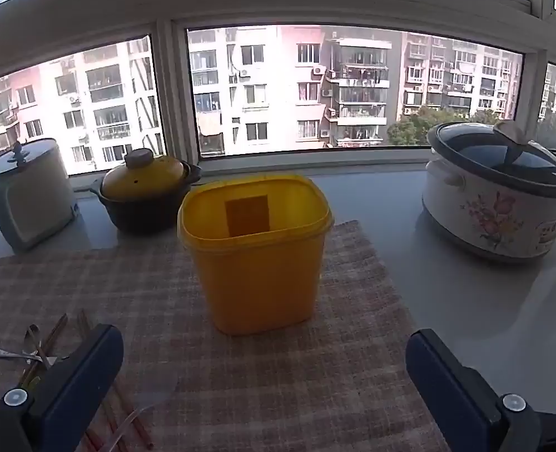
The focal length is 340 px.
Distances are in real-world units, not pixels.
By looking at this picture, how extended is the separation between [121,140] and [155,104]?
0.113m

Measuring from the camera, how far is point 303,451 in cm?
25.4

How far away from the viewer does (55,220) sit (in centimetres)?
53.3

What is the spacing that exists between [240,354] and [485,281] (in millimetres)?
355

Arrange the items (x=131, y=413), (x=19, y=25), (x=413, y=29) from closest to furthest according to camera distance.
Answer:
1. (x=131, y=413)
2. (x=19, y=25)
3. (x=413, y=29)

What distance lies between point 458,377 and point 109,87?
0.732 m

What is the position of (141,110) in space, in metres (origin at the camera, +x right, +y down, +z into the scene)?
(-0.281, -0.241, 0.641)

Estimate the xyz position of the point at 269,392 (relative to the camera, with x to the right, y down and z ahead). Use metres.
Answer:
(-0.007, 0.163, 0.309)

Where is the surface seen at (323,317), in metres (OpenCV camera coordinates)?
(0.054, 0.107, 0.389)

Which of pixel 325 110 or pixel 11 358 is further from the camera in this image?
pixel 325 110

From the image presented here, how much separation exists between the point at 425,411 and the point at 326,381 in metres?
0.107

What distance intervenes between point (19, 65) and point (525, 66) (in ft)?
3.969

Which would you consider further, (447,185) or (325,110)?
(325,110)

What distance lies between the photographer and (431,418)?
0.876 feet

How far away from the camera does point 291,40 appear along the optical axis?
606 mm

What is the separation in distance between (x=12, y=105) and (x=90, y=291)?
0.520m

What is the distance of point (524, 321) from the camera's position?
35.7 centimetres

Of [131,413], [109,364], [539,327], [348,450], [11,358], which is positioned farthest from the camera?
[539,327]

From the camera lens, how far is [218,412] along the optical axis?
0.289 m

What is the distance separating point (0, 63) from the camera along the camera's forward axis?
0.468 metres

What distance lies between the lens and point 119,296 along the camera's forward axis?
0.417m

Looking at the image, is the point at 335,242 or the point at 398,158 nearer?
the point at 335,242

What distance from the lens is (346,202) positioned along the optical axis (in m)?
0.616
